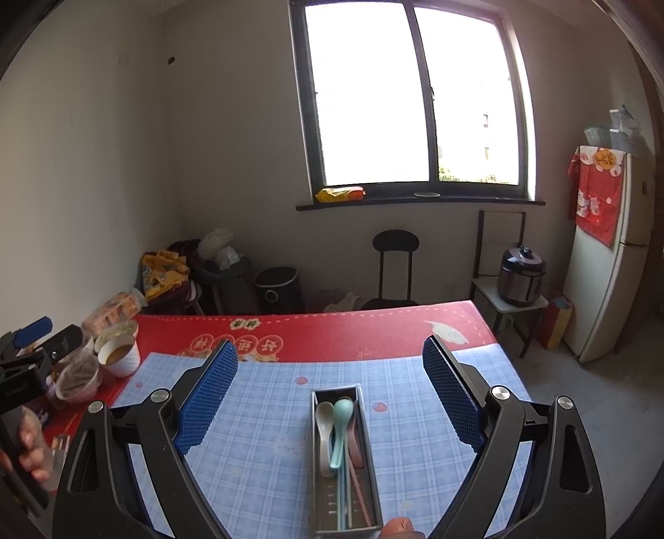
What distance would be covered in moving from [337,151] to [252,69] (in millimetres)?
695

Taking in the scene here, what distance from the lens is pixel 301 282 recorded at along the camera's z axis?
1.492m

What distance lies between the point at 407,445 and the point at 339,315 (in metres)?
0.436

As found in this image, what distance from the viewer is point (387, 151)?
1.300 meters

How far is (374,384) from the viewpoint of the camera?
1.615 ft

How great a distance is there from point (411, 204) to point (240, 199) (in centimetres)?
92.7

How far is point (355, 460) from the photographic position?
331 mm

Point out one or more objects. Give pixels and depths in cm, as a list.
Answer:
- mat [270, 414]: 44.4 cm
- table [415, 336]: 60.9 cm

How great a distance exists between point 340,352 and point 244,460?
1.099ft

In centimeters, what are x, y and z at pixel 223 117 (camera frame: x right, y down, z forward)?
(-56.8, -86.7, 113.4)

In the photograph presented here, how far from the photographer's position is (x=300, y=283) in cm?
149.5

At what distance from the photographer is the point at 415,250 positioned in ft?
4.531

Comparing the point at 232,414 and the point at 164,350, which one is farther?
the point at 164,350

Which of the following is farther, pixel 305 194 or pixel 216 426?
pixel 305 194

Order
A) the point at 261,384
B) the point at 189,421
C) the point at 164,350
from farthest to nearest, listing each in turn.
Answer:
the point at 164,350 → the point at 261,384 → the point at 189,421

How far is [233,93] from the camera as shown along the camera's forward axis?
1074 mm

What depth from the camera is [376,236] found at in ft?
4.327

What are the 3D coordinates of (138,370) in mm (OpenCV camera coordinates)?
(-542, 274, 552)
